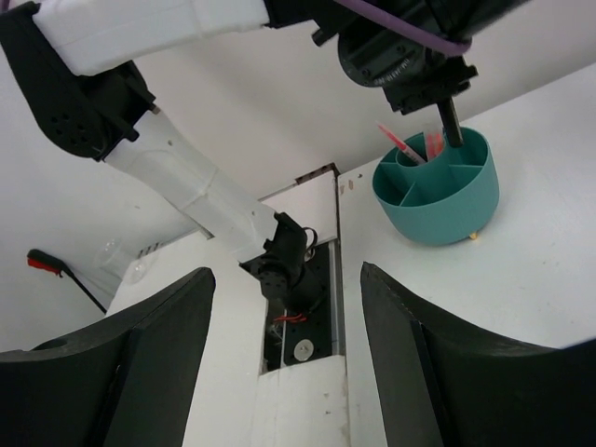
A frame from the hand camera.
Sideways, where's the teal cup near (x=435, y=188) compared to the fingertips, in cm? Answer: Right: 17.3 centimetres
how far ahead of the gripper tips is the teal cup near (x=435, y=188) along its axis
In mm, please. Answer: 243 millimetres
